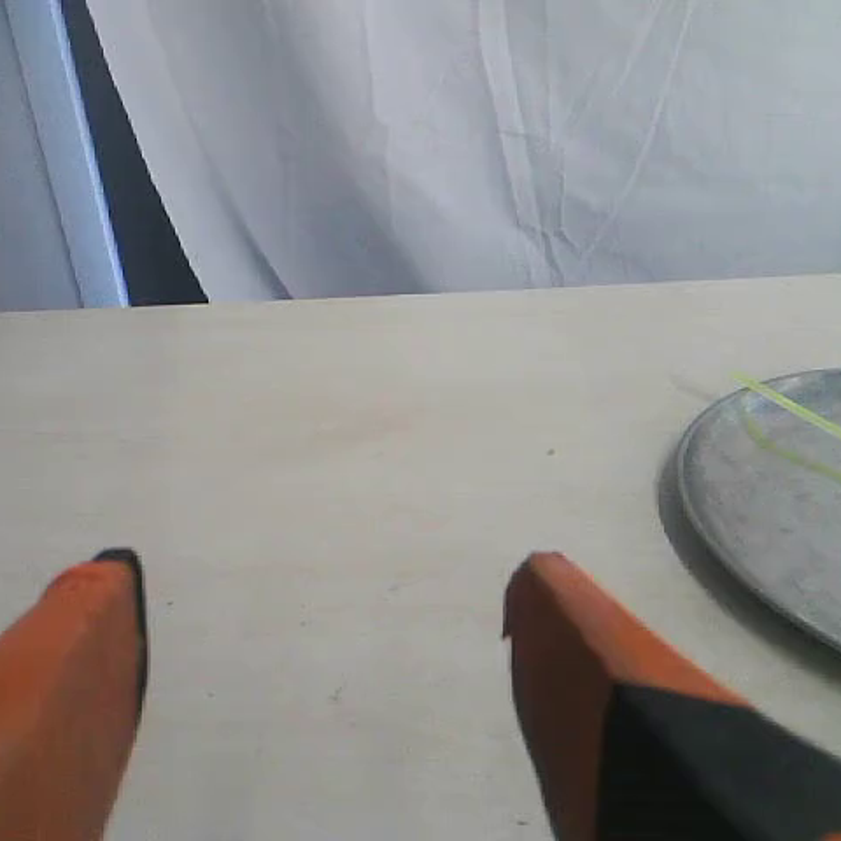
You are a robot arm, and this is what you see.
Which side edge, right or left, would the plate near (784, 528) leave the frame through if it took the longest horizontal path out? Left.
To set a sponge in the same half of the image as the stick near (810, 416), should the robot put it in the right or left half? Right.
